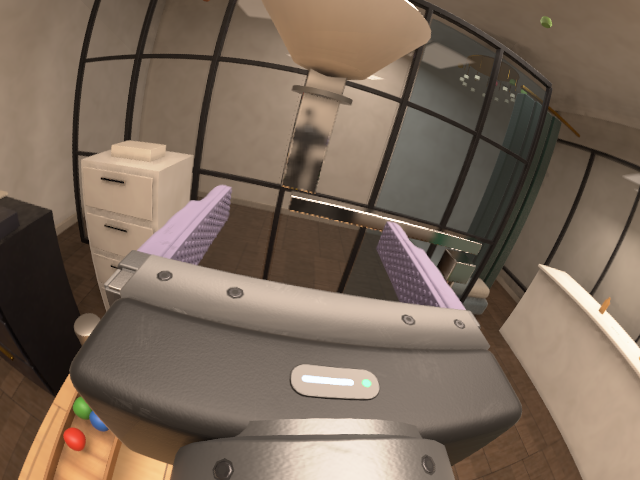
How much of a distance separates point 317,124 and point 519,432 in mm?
2640

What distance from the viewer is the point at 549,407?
1.547 meters

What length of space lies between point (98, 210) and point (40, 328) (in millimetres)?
758

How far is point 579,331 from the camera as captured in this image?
1.540 metres

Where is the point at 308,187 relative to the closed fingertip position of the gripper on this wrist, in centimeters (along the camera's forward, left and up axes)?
(25.5, 1.1, 7.4)

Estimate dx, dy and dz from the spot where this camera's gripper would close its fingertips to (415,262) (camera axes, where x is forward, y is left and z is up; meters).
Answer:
(-0.047, -0.061, -0.027)

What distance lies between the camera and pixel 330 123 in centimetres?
39.2

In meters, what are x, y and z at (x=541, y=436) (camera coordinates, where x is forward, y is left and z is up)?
(1.283, -1.952, -1.732)

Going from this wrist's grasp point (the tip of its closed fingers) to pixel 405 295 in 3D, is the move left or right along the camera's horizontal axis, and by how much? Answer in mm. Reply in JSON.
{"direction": "right", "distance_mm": 55}

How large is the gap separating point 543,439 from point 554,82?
409.8 cm

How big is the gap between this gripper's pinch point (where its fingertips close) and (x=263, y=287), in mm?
117

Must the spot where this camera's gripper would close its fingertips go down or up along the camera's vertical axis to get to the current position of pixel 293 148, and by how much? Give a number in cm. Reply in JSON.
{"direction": "up", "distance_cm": 13.2}

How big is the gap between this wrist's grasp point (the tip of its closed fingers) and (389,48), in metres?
0.296

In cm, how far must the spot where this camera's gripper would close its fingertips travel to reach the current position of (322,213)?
28.0

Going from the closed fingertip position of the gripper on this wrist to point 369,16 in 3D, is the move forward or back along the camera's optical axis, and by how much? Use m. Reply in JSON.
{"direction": "forward", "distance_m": 0.056}

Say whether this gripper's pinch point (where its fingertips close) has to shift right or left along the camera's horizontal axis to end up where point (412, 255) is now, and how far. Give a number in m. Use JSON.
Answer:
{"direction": "right", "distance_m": 0.061}

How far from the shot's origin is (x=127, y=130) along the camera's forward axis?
1588mm

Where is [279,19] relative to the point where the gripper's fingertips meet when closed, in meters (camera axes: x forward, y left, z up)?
(0.102, 0.049, 0.302)

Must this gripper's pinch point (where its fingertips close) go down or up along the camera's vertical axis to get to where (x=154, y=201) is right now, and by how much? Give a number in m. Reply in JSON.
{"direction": "up", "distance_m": 0.184}

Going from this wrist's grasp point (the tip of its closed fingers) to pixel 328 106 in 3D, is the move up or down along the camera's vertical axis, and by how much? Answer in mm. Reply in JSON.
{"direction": "up", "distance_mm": 194}
